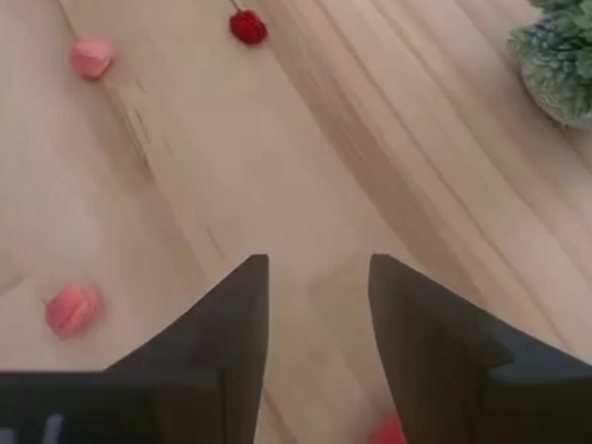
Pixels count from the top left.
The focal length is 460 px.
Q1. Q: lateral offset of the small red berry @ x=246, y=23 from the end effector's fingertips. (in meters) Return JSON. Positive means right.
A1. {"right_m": -0.036}

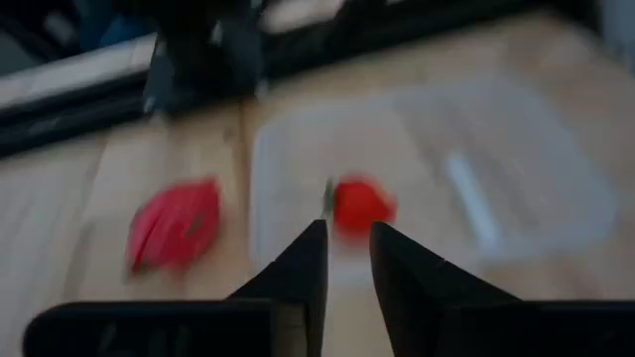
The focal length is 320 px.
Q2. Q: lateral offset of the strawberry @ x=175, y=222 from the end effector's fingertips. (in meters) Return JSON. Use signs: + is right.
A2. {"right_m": -0.101}

